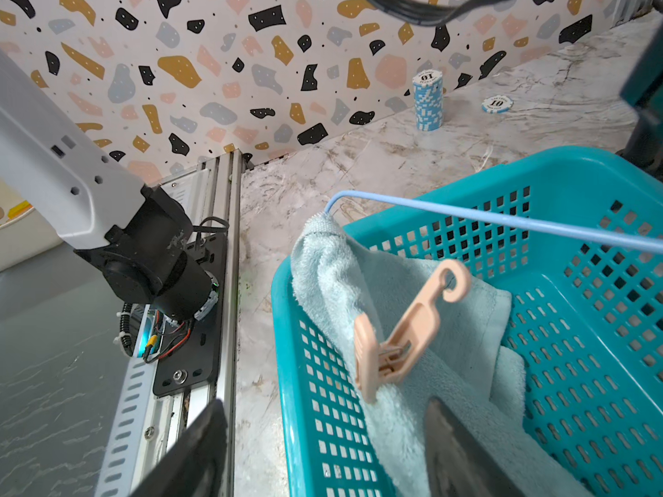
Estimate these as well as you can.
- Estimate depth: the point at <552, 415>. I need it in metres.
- ~0.230m
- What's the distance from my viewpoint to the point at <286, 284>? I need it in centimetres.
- ~23.3cm
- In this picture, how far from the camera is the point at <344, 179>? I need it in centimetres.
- ~45.2cm
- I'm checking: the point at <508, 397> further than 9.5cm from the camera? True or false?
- true
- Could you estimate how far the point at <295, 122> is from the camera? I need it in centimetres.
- ~57.6cm
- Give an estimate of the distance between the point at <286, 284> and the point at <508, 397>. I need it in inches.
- ~7.1in
